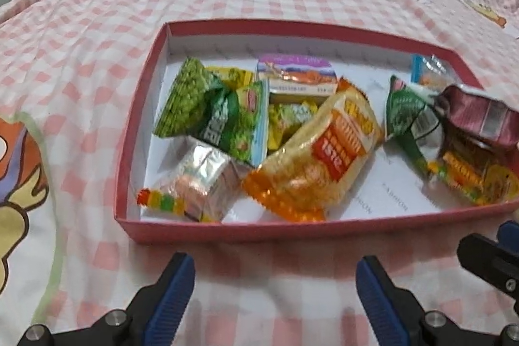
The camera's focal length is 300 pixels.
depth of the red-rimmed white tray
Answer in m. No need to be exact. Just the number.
0.18
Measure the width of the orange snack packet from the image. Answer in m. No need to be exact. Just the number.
0.04
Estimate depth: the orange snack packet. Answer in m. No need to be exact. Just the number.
0.15
